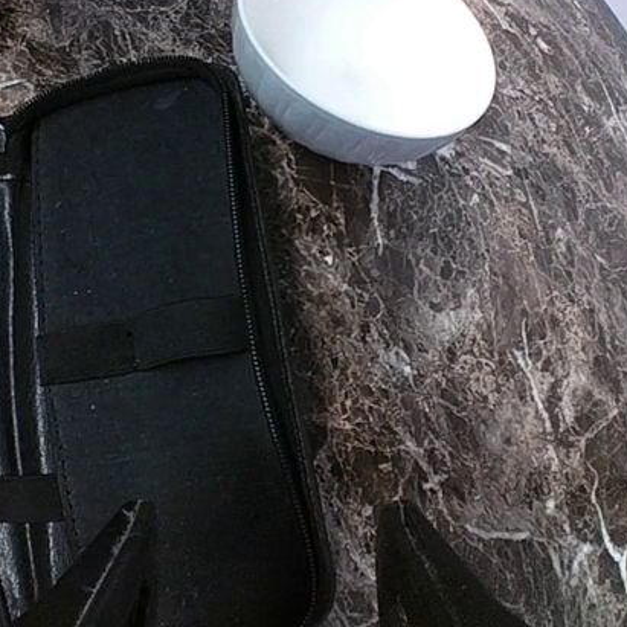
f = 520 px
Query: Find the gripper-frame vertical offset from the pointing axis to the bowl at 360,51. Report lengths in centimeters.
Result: 7.7 up
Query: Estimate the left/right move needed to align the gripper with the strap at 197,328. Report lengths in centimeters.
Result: 2.4 left
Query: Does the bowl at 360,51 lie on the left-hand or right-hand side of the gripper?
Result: right
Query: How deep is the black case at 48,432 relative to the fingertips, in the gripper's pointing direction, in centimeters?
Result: 6.3
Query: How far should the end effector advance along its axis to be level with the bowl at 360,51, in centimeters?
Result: 20.7
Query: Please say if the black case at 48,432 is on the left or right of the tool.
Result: left
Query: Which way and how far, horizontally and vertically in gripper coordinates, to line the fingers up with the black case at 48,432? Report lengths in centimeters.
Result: 7.8 left, 3.9 down
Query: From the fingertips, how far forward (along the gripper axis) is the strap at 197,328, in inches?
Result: 3.3
